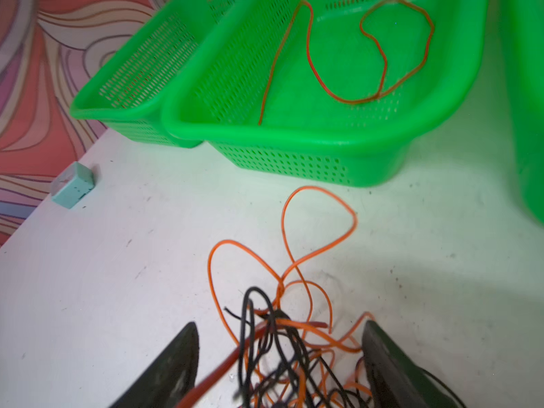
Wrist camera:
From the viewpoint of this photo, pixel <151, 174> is 36.8 cm away.
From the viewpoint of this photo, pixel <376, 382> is 8.1 cm away.
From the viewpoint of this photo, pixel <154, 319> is 23.5 cm away.
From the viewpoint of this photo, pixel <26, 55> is 45.8 cm away.
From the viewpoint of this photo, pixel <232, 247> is 24.1 cm away.
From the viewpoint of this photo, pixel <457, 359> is 13.8 cm away.
